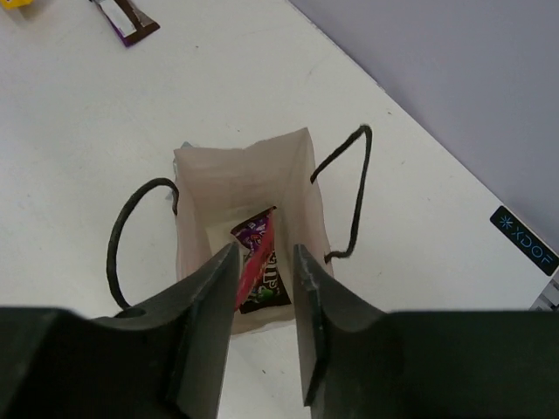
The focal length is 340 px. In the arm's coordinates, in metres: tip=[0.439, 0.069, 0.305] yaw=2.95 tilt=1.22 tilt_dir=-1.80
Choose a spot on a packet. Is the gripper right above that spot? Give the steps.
Packet: pixel (260, 285)
Going straight down, the gripper lands at: (249, 301)
Gap right in the image ≈ 0.013 m
Gap up in the image ≈ 0.018 m
Image right, in the arm's axes = (cos(yaw), sin(yaw)) = (cos(2.95), sin(2.95)) = (-0.982, 0.190)
Image up, in the arm's axes = (-sin(yaw), cos(yaw)) = (-0.190, -0.982)
Move = gap right × image right + gap up × image up = 0.013 × (-0.982, 0.190) + 0.018 × (-0.190, -0.982) = (-0.016, -0.015) m
Target = tip + move = (0.439, 0.069) + (-0.016, -0.015) = (0.423, 0.054) m
Distance to move = √((-0.016)² + (-0.015)²) = 0.022 m
Lined up (within 0.02 m)? 0.022 ≥ 0.02, so no
